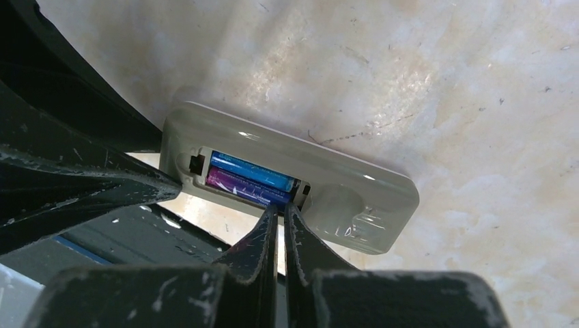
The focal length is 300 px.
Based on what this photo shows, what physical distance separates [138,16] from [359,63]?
106mm

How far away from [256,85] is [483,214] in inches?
5.54

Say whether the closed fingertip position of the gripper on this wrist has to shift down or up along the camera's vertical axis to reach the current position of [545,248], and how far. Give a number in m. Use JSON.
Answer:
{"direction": "down", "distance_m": 0.026}

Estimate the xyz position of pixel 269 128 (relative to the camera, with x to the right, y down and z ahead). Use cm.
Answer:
(-1.0, -1.8, 14.7)

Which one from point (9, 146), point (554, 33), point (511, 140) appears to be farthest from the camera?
point (511, 140)

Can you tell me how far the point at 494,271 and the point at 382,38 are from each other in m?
0.153

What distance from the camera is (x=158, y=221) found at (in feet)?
0.625

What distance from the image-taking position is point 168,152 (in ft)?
0.477

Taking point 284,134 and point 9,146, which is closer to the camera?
point 9,146

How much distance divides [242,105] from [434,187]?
11.0cm

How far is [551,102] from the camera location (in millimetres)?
132

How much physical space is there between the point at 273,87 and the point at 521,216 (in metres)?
0.149

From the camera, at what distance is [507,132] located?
14.0 centimetres

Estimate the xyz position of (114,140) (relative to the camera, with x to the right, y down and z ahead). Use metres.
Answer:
(-0.085, -0.012, 0.141)

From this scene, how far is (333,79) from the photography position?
0.458ft

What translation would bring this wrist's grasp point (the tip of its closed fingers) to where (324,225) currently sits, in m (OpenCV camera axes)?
(0.022, 0.010, 0.001)

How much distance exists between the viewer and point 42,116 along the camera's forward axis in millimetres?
81

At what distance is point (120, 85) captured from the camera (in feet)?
0.506

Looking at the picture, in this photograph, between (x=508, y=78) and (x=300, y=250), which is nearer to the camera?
(x=300, y=250)

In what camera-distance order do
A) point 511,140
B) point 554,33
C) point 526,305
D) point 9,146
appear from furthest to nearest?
1. point 526,305
2. point 511,140
3. point 554,33
4. point 9,146

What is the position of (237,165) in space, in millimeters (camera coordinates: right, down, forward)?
(-25, -1, 142)

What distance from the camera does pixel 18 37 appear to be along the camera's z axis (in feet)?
0.286

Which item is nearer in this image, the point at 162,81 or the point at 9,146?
the point at 9,146

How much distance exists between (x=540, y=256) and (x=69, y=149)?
0.761 ft

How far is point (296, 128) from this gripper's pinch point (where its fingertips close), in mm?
41

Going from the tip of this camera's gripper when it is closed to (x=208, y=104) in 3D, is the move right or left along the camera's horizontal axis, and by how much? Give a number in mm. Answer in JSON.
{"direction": "left", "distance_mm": 38}

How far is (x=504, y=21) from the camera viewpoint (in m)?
0.121
